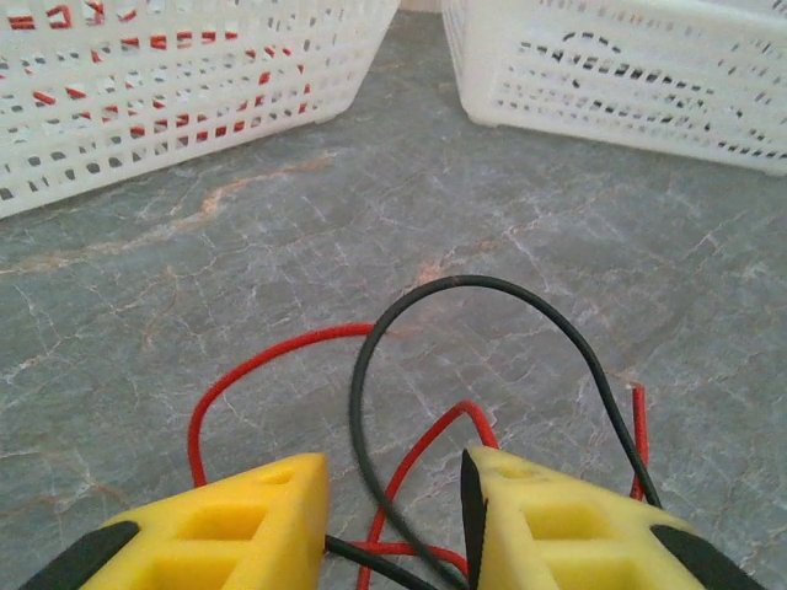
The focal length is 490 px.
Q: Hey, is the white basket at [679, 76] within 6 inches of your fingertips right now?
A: no
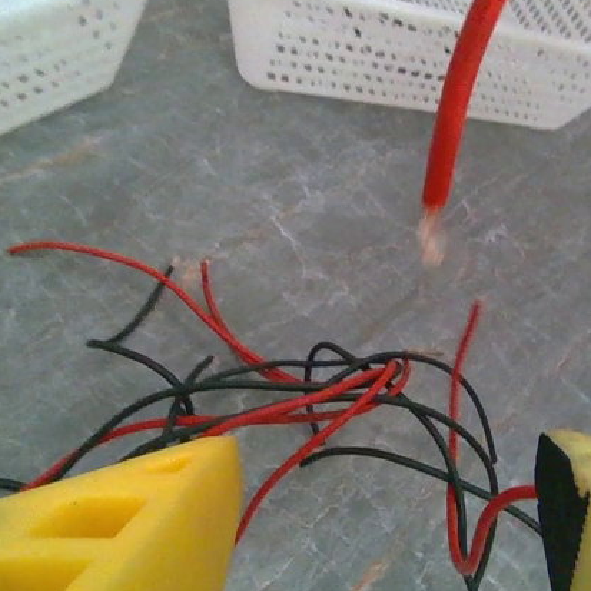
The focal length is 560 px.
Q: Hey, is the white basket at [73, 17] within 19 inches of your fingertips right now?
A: yes
